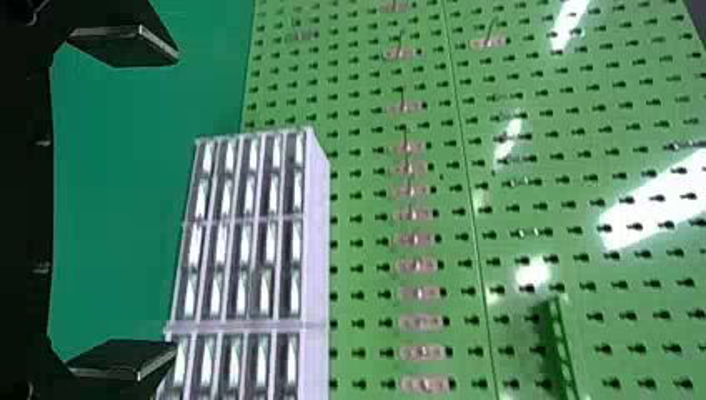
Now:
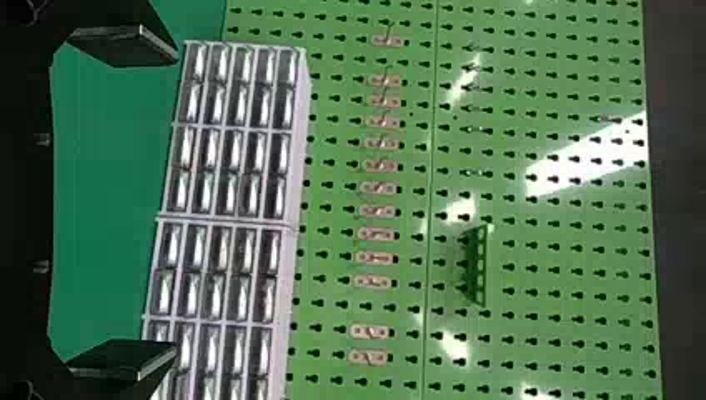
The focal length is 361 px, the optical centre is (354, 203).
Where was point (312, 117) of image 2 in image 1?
[333, 197]
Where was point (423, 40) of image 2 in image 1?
[442, 100]
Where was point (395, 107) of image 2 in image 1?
[422, 173]
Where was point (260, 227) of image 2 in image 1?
[275, 330]
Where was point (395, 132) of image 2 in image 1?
[426, 200]
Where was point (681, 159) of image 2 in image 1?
out of view
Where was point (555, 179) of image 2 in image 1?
[637, 226]
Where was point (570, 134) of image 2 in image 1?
[642, 169]
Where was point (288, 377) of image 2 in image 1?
out of view
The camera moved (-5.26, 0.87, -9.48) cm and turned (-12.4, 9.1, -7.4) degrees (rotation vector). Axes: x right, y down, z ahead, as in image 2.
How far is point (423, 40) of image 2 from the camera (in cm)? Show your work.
Match in image 1: (442, 100)
Lens distortion: small
Without the rotation = (442, 100) rotated by (12.4, -9.1, 7.4) degrees = (406, 23)
Disparity in x = 406 - 423 = -17 px
Pixels from centre = 406 - 354 = 52 px
Depth = (focal length * move right - pixels from centre * move ahead) / disparity = (361 * (-5.26) - 52 * (-9.48)) / (-17) = (-1898.86 - (-492.96)) / (-17) = -1405.9 / (-17) = 82.7 cm
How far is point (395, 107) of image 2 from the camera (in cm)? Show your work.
Match in image 1: (422, 173)
Lens distortion: small
Without the rotation = (422, 173) rotated by (12.4, -9.1, 7.4) degrees = (374, 99)
Disparity in x = 374 - 395 = -21 px
Pixels from centre = 374 - 354 = 20 px
Depth = (focal length * move right - pixels from centre * move ahead) / disparity = (361 * (-5.26) - 20 * (-9.48)) / (-21) = (-1898.86 - (-189.6)) / (-21) = -1709.26 / (-21) = 81.4 cm
